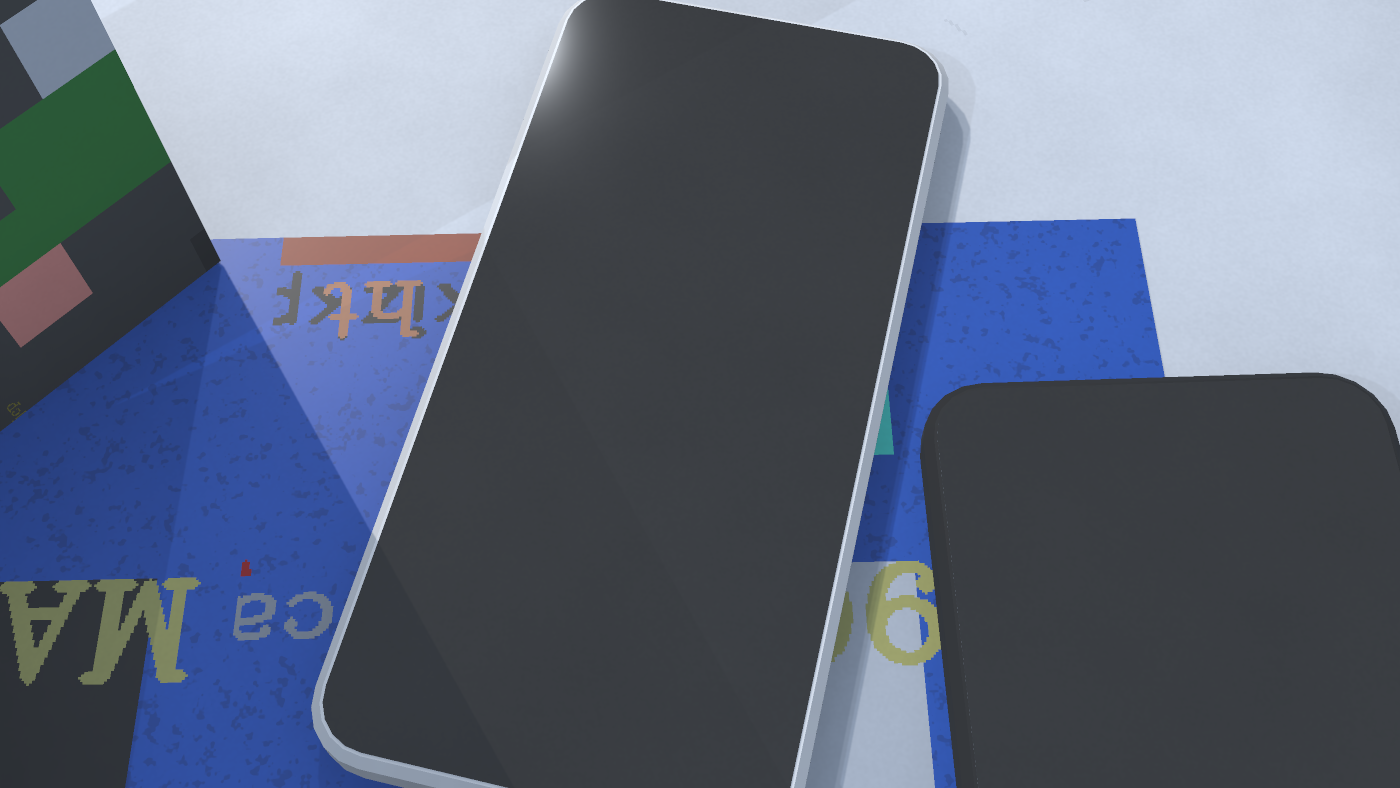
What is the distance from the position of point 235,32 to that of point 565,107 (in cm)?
7.0

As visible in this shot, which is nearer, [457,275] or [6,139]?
[6,139]

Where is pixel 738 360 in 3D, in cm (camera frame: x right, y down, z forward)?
(0.6, -0.5, 25.5)

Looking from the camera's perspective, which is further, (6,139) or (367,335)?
(367,335)

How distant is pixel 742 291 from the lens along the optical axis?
0.857 ft

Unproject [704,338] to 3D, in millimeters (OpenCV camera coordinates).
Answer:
(1, -9, 257)

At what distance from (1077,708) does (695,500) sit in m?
0.064

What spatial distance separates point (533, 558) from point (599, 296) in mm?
48

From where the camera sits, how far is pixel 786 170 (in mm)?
273

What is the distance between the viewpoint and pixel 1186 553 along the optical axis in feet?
0.781

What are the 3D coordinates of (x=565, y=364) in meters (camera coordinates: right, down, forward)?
(-0.022, -0.005, 0.255)

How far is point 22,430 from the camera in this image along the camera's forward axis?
259mm

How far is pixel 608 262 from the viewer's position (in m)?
0.264

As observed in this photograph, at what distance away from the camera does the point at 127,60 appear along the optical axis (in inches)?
11.71

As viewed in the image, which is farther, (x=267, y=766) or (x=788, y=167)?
(x=788, y=167)

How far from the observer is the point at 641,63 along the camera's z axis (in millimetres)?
285

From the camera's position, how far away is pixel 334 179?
0.930 ft

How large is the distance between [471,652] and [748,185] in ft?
0.309

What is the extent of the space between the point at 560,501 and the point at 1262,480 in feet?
0.357

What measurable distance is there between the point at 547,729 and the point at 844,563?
0.051 m

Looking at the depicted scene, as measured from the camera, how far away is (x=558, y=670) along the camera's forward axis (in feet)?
0.755
